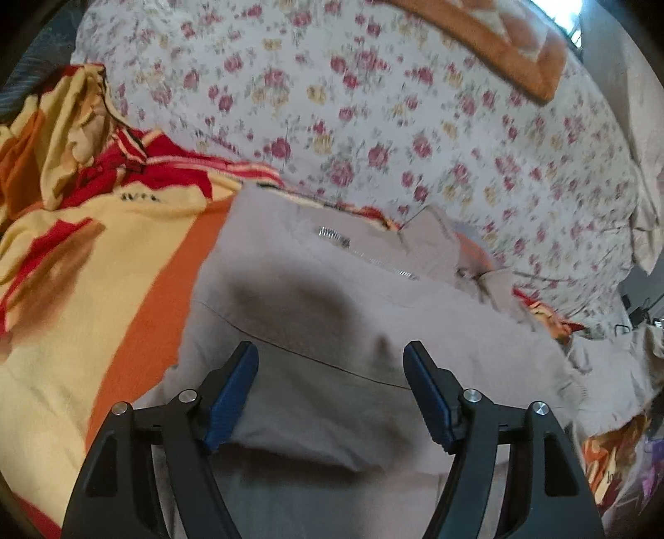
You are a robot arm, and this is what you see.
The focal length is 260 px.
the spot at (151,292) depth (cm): 13.3
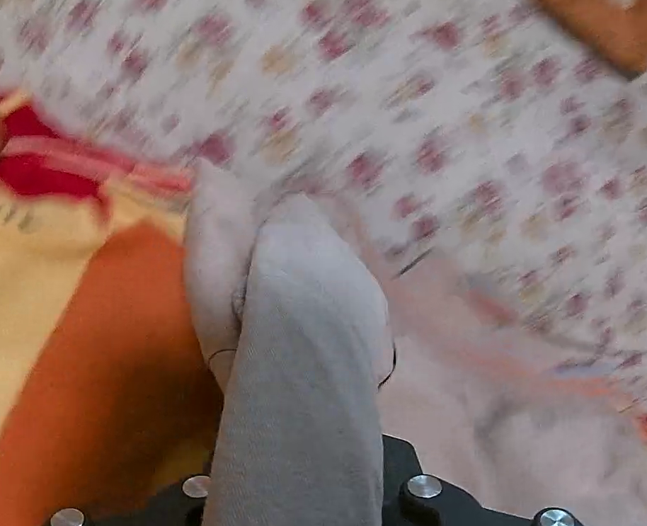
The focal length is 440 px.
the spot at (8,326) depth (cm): 16.0
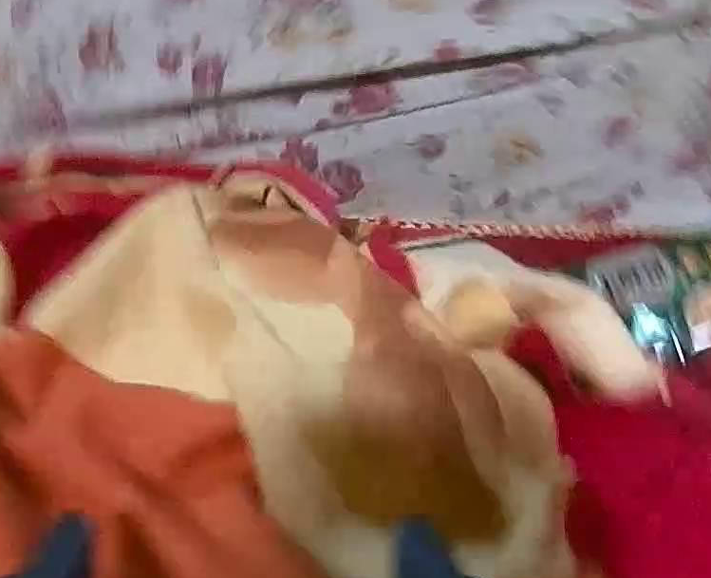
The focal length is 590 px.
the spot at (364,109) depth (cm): 28.0
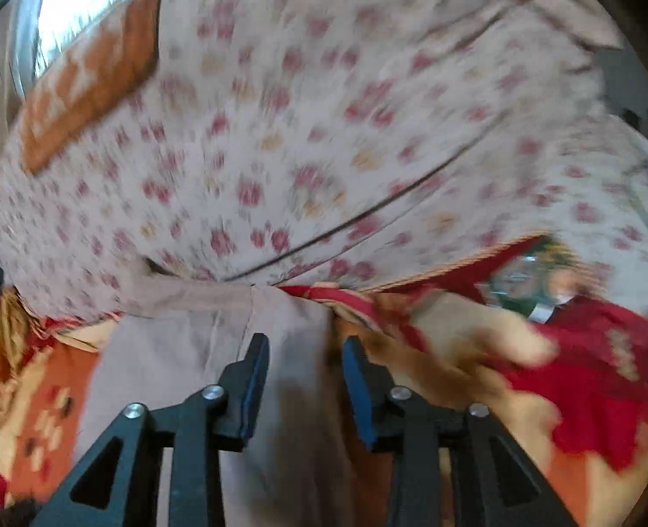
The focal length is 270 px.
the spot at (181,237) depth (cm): 27.3
